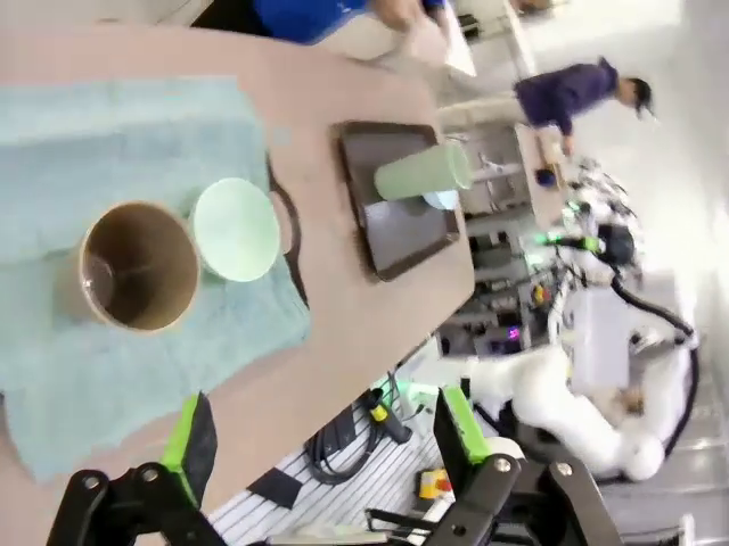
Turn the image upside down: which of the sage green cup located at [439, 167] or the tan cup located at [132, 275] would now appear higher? the tan cup
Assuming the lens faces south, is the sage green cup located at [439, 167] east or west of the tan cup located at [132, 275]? west
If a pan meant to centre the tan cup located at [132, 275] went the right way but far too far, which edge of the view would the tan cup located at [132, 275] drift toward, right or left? right
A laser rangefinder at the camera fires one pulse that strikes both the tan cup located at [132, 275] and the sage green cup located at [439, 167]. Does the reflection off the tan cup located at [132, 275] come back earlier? yes
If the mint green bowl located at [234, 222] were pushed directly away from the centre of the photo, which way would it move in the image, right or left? left
